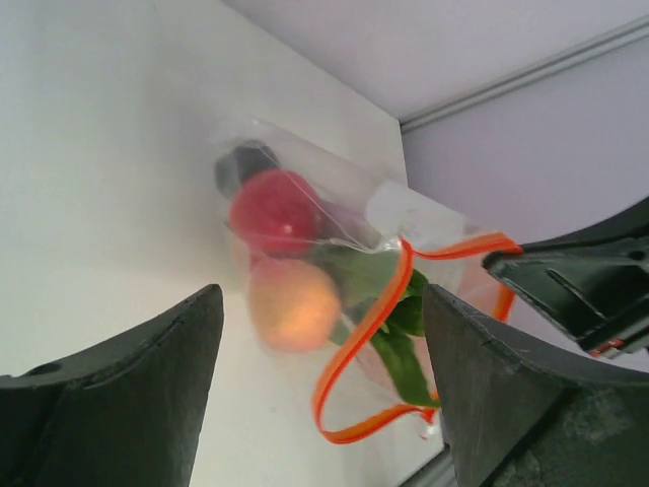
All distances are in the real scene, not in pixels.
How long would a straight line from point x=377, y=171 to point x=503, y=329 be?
27.5 inches
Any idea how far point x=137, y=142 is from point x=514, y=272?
14.0 inches
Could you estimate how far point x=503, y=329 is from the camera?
3.8 inches
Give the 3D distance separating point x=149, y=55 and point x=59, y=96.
4.5 inches
